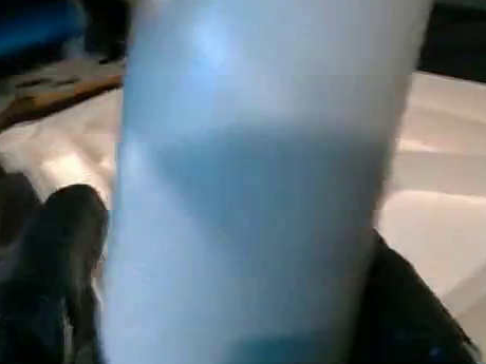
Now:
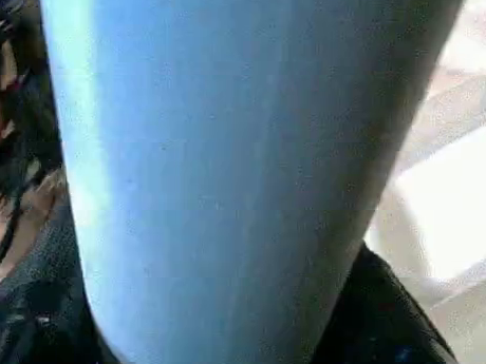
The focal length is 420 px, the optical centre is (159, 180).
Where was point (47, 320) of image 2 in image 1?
on the gripper
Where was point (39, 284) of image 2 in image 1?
on the gripper
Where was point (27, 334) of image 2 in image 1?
on the gripper
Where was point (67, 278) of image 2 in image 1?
on the gripper
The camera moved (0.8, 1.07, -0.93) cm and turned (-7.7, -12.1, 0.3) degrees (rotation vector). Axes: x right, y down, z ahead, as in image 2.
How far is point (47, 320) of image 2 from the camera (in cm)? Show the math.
Match in image 1: it moves with the camera, so can't triangulate
Depth by eye: about 6.2 cm
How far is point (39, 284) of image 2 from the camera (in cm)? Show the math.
Match in image 1: it moves with the camera, so can't triangulate
Depth by eye: about 6.7 cm
